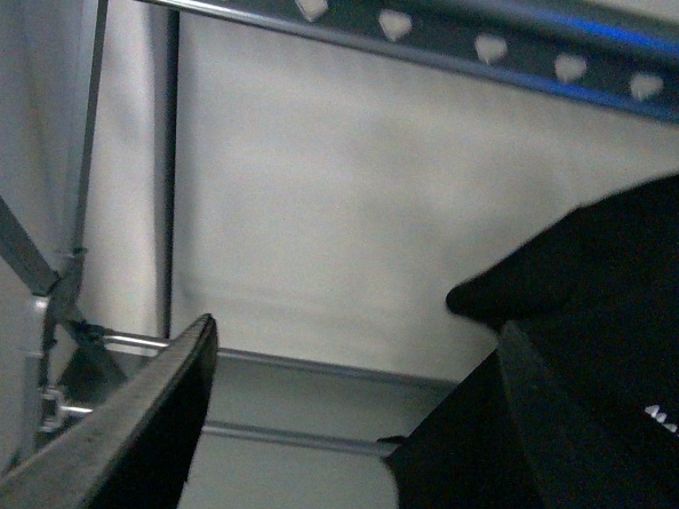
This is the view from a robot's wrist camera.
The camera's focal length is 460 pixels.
Operator: the rail located at (405,18) relative to the jaws, all three axes please
Give it in meters.
Robot: Right: 0.049 m, up: 0.049 m, forward: 0.246 m.
